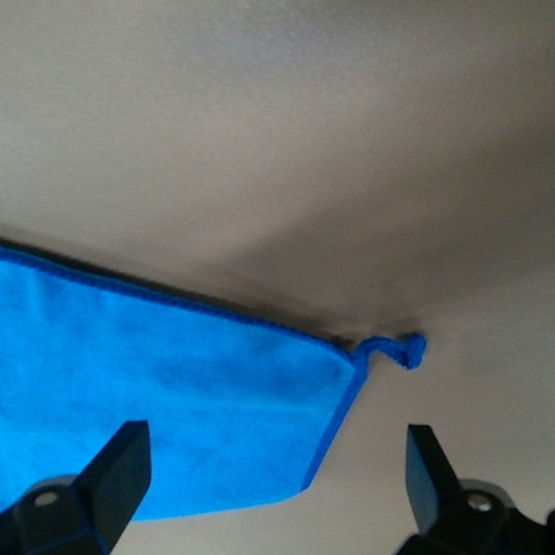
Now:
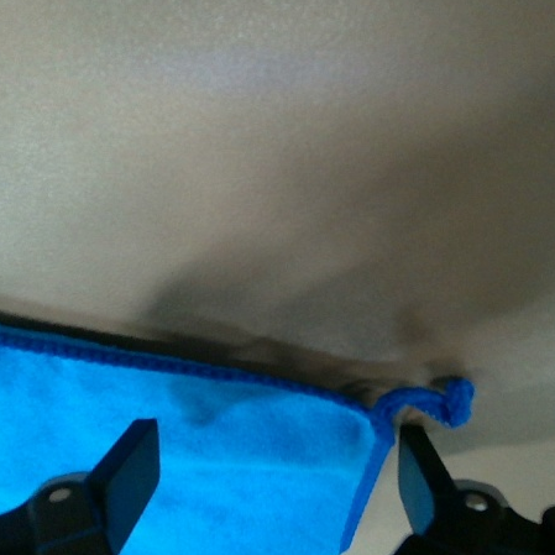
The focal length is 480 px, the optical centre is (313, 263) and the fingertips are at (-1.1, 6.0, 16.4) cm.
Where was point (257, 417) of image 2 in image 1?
[261, 359]
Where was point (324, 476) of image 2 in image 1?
[301, 417]
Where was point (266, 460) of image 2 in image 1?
[259, 399]
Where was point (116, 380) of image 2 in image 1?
[150, 321]
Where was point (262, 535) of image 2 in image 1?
[236, 475]
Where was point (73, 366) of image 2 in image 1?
[116, 307]
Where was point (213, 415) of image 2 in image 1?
[224, 357]
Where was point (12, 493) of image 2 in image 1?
[16, 428]
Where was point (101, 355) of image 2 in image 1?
[151, 296]
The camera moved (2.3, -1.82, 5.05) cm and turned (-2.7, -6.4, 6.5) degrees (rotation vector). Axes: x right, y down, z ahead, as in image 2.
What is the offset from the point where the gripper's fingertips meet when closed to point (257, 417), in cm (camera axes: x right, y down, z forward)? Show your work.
In image 1: (261, 359)
Lens distortion: small
With the camera's turn undone = (261, 359) rotated by (2.7, 6.4, -6.5) degrees = (325, 337)
Parallax in y = 337 - 417 = -80 px
Pixels from centre = 337 - 263 = 74 px
Depth = (focal length * move down - pixels from centre * move ahead) / parallax = (480 * (-1.82) - 74 * 5.05) / (-80) = (-873.6 - 373.7) / (-80) = -1247.3 / (-80) = 15.6 cm
Right of the camera = (x - centre x) * depth / focal length = (257 - 313) * 15.6 / 480 = -1.8 cm
Down from the camera = (y - centre y) * depth / focal length = (417 - 263) * 15.6 / 480 = 5.0 cm
From the fingertips = (right, down, depth) - fingertips = (-1.8, 5.0, 15.6) - (-1.1, 6.0, 16.4) = (-0.7, -1.0, -0.8) cm
Between the fingers? maybe
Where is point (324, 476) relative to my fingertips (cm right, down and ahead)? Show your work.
In image 1: (301, 417)
Lens distortion: small
With the camera's turn undone = (301, 417) rotated by (2.7, 6.4, -6.5) degrees = (371, 391)
Parallax in y = 391 - 476 = -85 px
Pixels from centre = 391 - 263 = 128 px
Depth = (focal length * move down - pixels from centre * move ahead) / parallax = (480 * (-1.82) - 128 * 5.05) / (-85) = (-873.6 - 646.4) / (-85) = -1520 / (-85) = 17.9 cm
Right of the camera = (x - centre x) * depth / focal length = (324 - 313) * 17.9 / 480 = 0.4 cm
Down from the camera = (y - centre y) * depth / focal length = (476 - 263) * 17.9 / 480 = 7.9 cm
From the fingertips = (right, down, depth) - fingertips = (0.4, 7.9, 17.9) - (-1.1, 6.0, 16.4) = (1.5, 1.9, 1.5) cm
Between the fingers? no
